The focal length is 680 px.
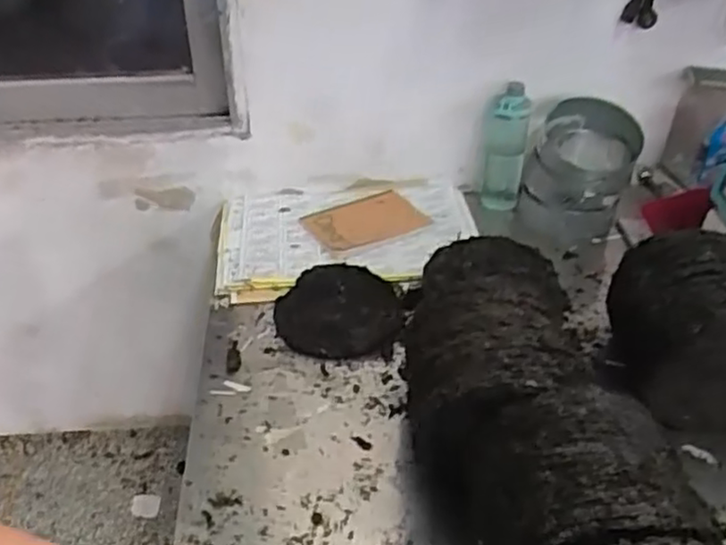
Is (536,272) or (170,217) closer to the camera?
(536,272)

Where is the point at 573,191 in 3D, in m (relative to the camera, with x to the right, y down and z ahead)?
(0.372, -0.141, 1.233)

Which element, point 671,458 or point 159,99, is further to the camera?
point 159,99

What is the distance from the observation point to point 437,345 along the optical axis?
2.535 feet

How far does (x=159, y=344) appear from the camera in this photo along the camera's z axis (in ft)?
5.045

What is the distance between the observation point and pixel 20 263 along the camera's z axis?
137.9cm

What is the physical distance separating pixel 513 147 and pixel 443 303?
1.958ft

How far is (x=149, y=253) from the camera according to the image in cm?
140.5

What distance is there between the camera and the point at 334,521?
0.774 m

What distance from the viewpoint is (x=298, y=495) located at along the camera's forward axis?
80.2 cm

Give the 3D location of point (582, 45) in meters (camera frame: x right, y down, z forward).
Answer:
(0.407, -0.421, 1.315)

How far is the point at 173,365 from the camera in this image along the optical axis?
5.153 feet

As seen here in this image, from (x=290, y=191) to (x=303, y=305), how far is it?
0.355m

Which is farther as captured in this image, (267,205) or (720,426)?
(267,205)

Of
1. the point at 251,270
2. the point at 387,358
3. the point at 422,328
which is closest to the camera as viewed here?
the point at 422,328

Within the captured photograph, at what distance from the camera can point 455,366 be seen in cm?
73.2

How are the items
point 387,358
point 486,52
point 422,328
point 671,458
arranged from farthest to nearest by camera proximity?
point 486,52, point 387,358, point 422,328, point 671,458

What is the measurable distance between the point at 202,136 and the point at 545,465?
90.3cm

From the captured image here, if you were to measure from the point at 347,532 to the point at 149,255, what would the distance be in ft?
2.763

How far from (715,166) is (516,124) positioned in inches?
15.11

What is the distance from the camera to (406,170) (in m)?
1.436

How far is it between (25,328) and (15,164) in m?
0.384

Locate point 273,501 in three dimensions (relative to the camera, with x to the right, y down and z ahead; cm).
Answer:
(-10.6, 27.2, 79.3)
